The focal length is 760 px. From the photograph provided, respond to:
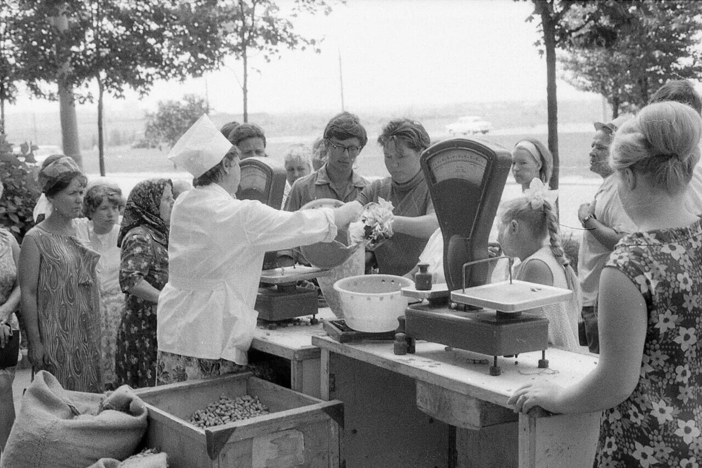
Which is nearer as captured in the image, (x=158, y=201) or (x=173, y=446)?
(x=173, y=446)

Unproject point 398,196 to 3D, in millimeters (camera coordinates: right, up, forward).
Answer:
(220, 174, 3504)

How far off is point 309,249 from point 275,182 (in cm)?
58

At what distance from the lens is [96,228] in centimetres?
466

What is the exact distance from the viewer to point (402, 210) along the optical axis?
136 inches

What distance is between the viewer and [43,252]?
3787 mm

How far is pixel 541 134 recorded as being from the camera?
4075 centimetres

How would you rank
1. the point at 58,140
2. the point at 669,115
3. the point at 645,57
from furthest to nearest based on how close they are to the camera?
1. the point at 58,140
2. the point at 645,57
3. the point at 669,115

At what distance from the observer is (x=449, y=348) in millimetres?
2416

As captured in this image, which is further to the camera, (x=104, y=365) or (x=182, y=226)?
(x=104, y=365)

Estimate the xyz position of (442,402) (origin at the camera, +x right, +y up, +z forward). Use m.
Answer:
(0.27, -0.49, 2.23)

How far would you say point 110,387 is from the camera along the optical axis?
174 inches

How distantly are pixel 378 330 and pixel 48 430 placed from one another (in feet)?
3.92

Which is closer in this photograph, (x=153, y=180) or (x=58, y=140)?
(x=153, y=180)

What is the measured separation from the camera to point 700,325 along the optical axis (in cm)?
173

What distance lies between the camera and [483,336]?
2.15 metres

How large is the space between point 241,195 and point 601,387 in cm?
217

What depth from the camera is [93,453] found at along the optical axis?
8.57 ft

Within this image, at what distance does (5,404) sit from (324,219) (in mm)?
2040

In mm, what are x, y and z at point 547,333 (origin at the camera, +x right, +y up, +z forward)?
(586, -298, 2277)

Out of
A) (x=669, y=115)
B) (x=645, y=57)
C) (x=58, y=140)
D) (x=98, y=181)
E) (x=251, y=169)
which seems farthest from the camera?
(x=58, y=140)

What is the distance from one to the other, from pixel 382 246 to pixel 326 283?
15.4 inches

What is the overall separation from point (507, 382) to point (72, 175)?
103 inches
